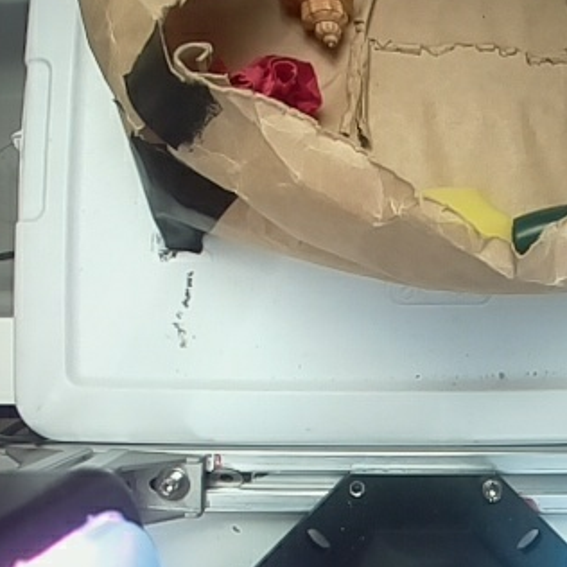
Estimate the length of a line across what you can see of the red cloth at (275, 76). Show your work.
Actual size: about 3.3 cm
Endpoints: (245, 64), (319, 93)
Size in pixels = sqrt((319 - 245)^2 + (93 - 64)^2) = 79 px
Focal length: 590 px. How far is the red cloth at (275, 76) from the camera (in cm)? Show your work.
Depth = focal length * actual size / size in pixels = 590 * 3.3 / 79 = 24.6 cm
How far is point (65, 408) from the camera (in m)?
0.28
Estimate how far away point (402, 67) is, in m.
0.28
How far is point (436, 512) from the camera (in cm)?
25.9
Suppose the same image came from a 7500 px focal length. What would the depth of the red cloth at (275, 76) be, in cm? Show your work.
Depth = focal length * actual size / size in pixels = 7500 * 3.3 / 79 = 313.3 cm
